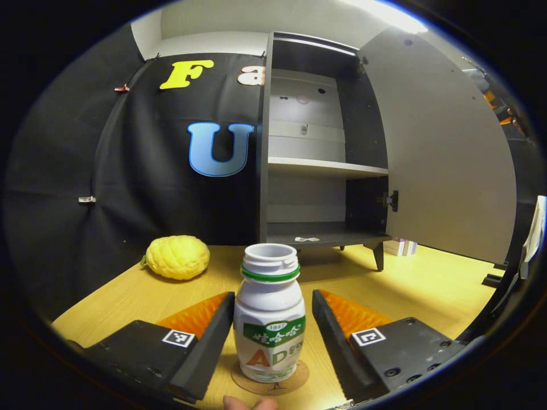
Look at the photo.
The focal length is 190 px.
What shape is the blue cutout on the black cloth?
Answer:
The letter U
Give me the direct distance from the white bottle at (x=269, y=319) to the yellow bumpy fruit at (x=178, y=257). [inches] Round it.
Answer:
15
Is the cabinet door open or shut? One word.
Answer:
Open
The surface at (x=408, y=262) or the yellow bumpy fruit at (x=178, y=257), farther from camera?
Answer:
surface at (x=408, y=262)
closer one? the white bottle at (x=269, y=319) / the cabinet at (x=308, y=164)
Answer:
white bottle
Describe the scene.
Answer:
A white plastic bottle stands on a light wooden table between the two jaws of a gripper. Behind it are a bumpy yellow fruit-like object and a dark-framed cabinet with shelves. Colourful letters hang on a black cloth backdrop to the left.
